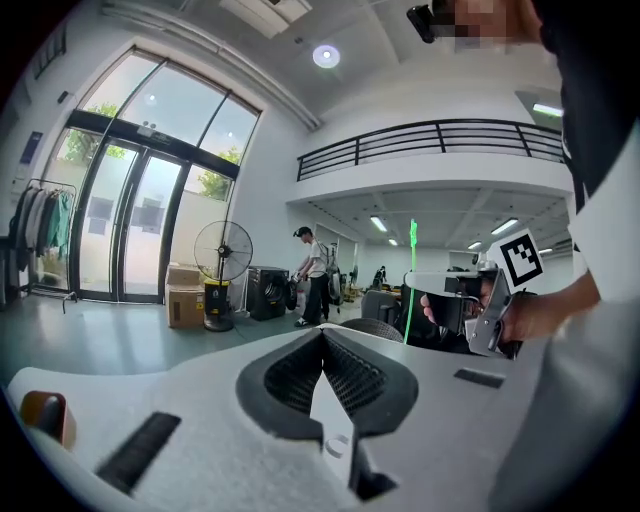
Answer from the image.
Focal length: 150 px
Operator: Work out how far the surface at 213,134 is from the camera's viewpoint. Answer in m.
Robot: 2.1m
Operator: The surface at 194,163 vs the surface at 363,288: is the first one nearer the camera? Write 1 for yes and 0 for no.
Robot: 1
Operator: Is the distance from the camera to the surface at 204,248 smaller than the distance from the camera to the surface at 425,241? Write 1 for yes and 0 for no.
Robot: 1
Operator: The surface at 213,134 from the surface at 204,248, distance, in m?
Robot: 2.4m
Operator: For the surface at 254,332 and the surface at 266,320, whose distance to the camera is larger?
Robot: The surface at 266,320
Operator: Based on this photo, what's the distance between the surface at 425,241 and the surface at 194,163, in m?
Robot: 7.2m
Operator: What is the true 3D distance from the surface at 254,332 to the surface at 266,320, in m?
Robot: 0.5m
